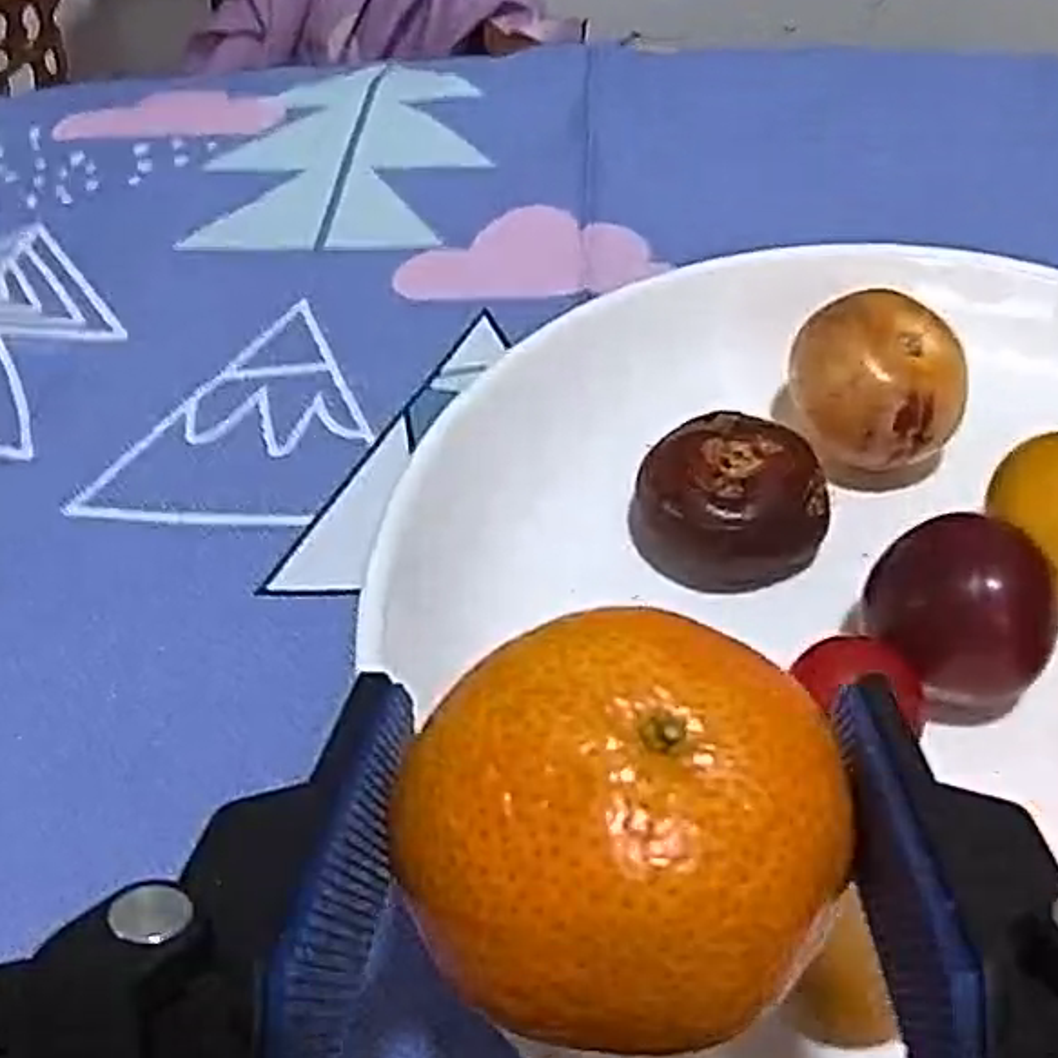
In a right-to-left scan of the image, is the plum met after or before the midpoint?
before
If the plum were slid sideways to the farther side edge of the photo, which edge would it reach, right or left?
left
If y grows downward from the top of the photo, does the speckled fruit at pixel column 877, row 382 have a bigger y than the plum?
no
